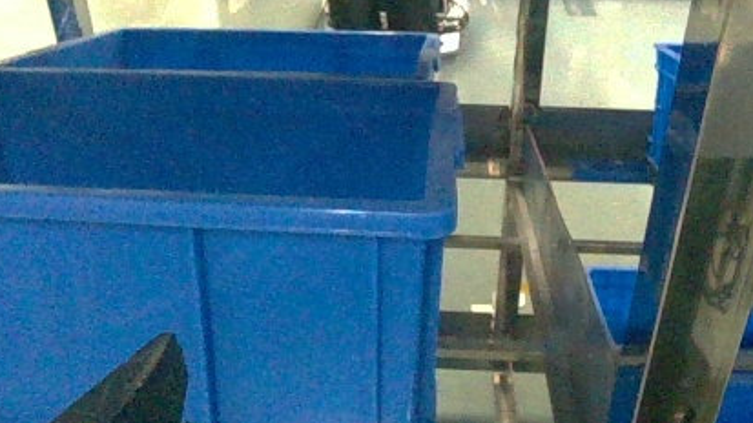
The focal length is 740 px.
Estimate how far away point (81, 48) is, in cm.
93.4
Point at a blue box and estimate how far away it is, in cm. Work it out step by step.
Position in the image: (345, 53)
Endpoints: (54, 46), (438, 57)
Size in pixels = sqrt((438 - 54)^2 + (57 - 46)^2) = 384 px
Actual size: about 47.8 cm
Depth = focal length * actual size / size in pixels = 740 * 47.8 / 384 = 92.1 cm
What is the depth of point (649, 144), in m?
1.064
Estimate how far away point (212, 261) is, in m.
0.403
